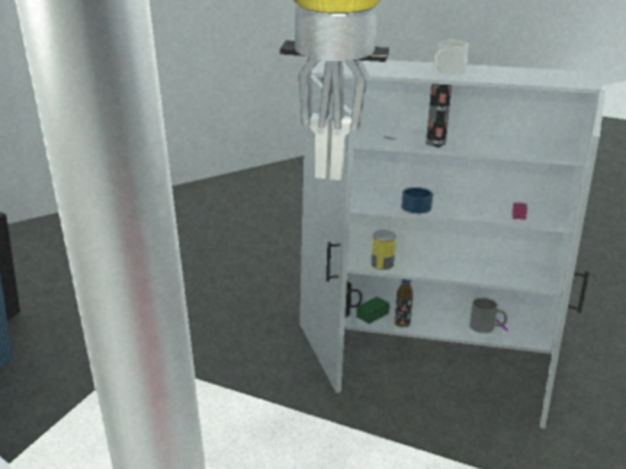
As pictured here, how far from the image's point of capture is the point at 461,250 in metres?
2.871

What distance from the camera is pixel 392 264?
9.123ft

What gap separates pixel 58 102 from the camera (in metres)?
0.471

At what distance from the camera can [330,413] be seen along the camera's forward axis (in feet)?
8.083

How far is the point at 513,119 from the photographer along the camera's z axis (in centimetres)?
266.2

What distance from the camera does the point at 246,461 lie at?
36.41 inches

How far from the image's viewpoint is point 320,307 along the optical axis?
2.619 metres

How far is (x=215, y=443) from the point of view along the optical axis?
0.948 m
